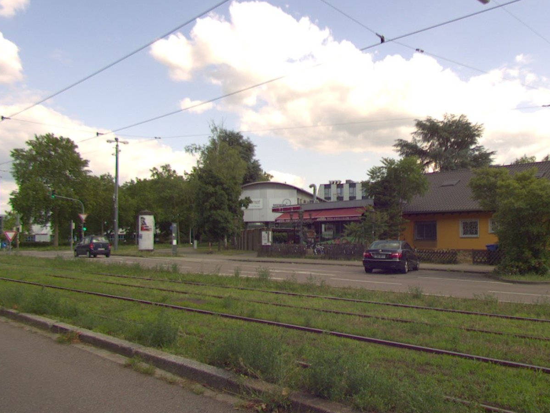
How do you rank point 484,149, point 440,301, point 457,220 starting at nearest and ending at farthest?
point 440,301 < point 457,220 < point 484,149

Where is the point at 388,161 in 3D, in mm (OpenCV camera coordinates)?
(8445, -3246, 33418)

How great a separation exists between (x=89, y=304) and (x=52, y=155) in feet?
252

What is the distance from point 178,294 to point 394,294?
5.62 metres

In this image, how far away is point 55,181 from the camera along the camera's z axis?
263 feet

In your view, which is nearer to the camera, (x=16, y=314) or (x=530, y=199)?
(x=16, y=314)

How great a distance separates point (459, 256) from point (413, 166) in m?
7.98

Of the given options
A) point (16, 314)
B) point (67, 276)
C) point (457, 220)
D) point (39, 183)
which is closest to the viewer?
point (16, 314)

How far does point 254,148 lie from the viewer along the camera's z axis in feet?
253

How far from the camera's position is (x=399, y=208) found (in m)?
33.1

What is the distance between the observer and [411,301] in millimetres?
9722

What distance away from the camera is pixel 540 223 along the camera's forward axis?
1617 cm

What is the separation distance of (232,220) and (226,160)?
9078mm

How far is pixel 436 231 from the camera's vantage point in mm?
38193

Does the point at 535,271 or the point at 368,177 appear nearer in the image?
the point at 535,271

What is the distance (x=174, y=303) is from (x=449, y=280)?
1070cm

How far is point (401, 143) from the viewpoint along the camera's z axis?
205 ft

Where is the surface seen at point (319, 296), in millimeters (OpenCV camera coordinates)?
(1135, 2189, 11346)

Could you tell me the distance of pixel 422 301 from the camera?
31.8 feet

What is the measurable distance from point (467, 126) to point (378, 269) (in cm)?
4445

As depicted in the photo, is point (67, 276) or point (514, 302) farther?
point (67, 276)

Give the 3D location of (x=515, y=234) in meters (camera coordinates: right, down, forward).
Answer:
(9.43, 1.03, 16.95)

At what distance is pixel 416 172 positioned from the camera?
106 feet
